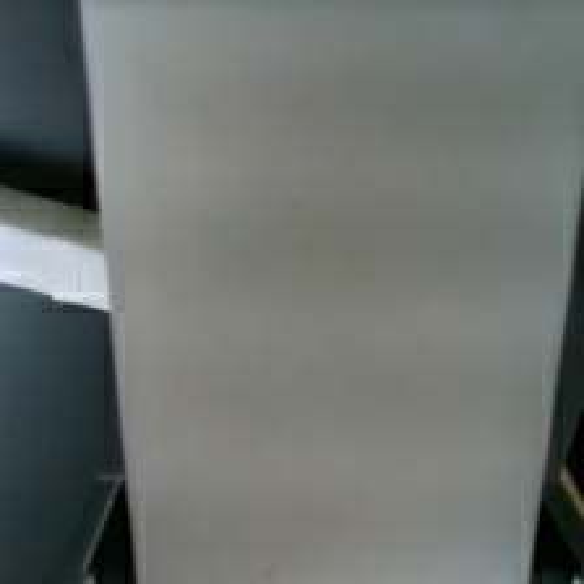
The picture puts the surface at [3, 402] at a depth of 280 millimeters.
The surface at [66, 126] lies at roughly 241 millimeters from the camera.
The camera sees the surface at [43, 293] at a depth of 262 millimeters.
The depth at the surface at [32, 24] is 227 millimeters.
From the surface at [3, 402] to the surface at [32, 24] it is 147 millimeters.
